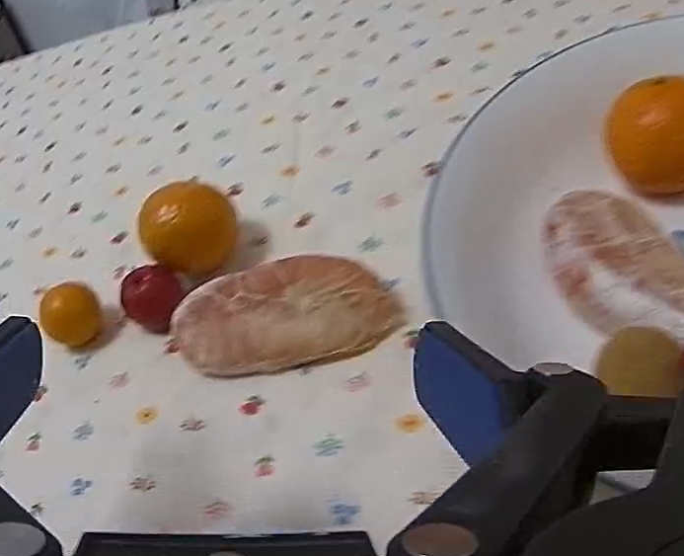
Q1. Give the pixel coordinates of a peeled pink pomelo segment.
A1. [289, 314]

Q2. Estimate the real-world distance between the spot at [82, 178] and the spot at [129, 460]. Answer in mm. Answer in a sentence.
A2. They're about 190 mm apart.

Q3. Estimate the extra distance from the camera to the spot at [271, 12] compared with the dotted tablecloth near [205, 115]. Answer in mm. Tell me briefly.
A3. By about 77 mm.

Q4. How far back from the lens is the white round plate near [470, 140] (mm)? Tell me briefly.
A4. Maybe 241 mm.

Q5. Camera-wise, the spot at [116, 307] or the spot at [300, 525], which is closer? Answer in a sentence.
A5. The spot at [300, 525] is closest.

